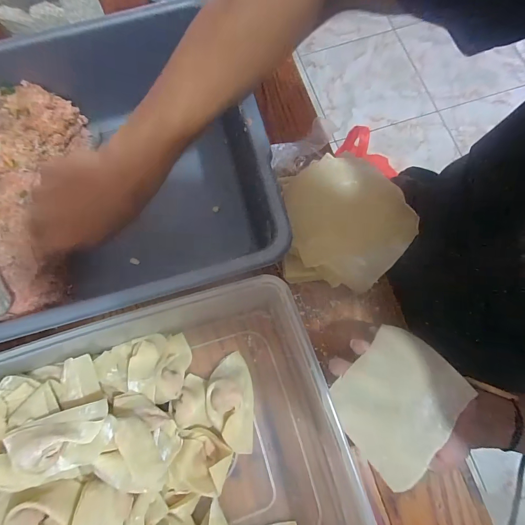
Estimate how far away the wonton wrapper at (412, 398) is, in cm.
29.5
